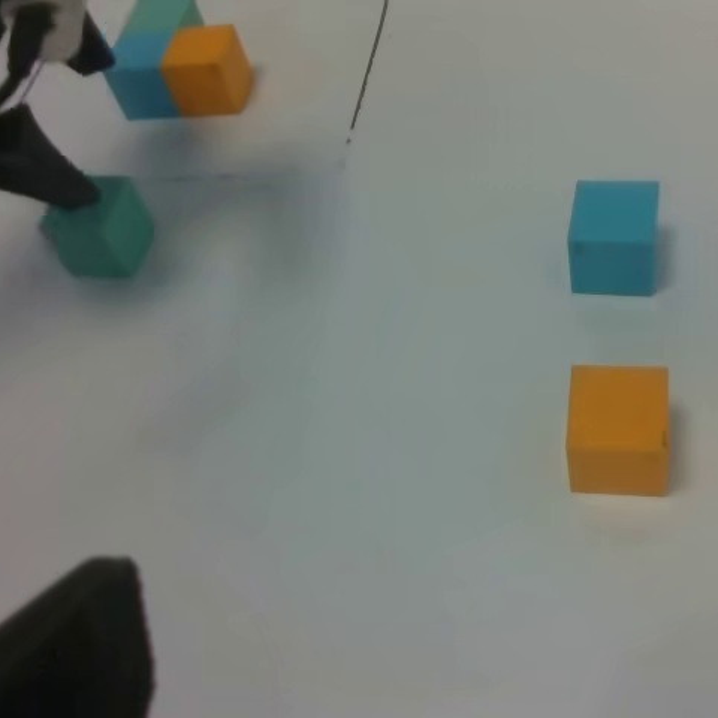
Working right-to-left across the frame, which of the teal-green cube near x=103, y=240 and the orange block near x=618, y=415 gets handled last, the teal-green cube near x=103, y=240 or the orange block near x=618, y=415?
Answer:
The teal-green cube.
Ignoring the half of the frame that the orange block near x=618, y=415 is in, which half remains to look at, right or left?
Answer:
Left.
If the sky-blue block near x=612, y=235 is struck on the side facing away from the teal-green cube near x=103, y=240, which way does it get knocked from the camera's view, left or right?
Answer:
Left.
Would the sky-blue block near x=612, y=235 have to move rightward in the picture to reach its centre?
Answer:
No.
